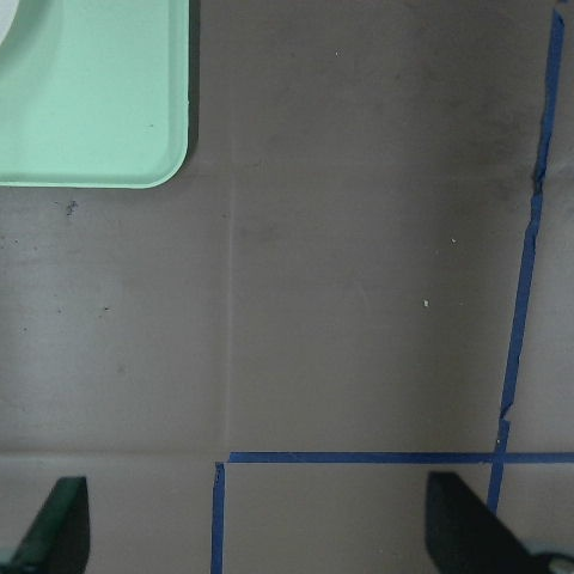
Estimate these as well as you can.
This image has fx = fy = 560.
Input: Am I, at my fingertips, closer than 15 centimetres to the mint-green tray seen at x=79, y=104?
Output: nope
